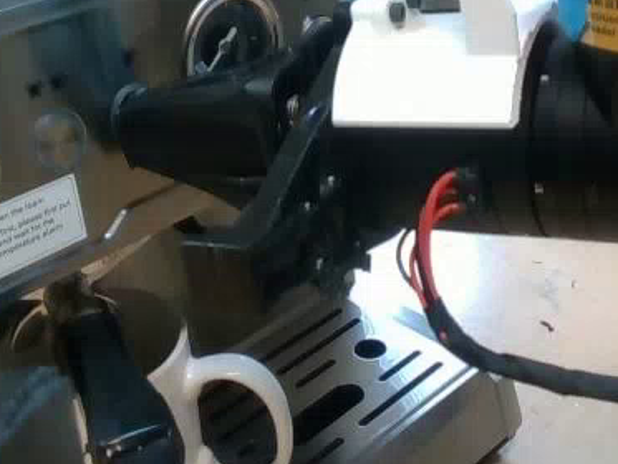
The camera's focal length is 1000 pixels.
How far does the camera sit from the spot at (221, 408)? Answer: 53.4 cm
Now find how far the spot at (516, 290) is from the spot at (100, 396). Answer: 43.7 cm
Need to know the nearer one: the spot at (468, 282) or the spot at (420, 430). Answer: the spot at (420, 430)
Where along the depth axis is the spot at (516, 290), counting from the camera? Answer: 70.9 cm
Quick check: how far is the spot at (398, 443) from the spot at (45, 380)? Answer: 41.1 cm
Estimate the real-world distance between the spot at (468, 282) and the spot at (221, 408). Answer: 25.3 cm
